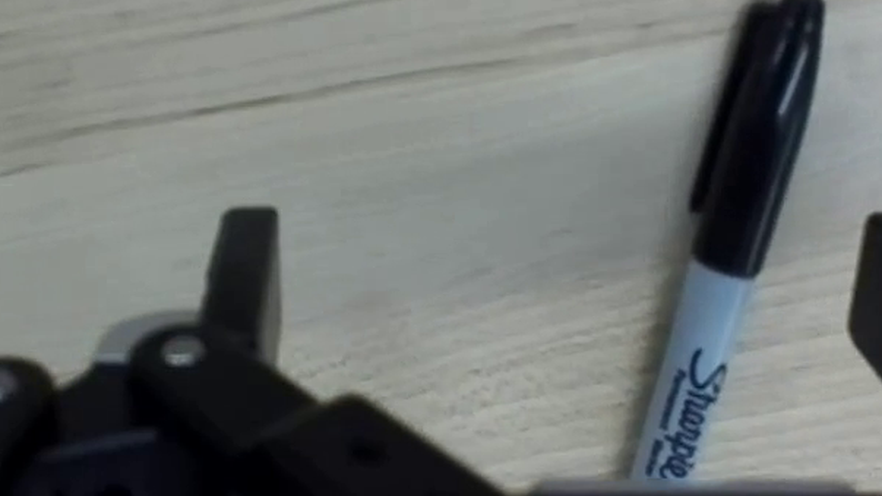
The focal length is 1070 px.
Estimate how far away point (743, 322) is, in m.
0.209
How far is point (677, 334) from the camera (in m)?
0.201
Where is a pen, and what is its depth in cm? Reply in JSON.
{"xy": [756, 129], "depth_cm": 18.9}
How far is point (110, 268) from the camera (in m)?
0.212
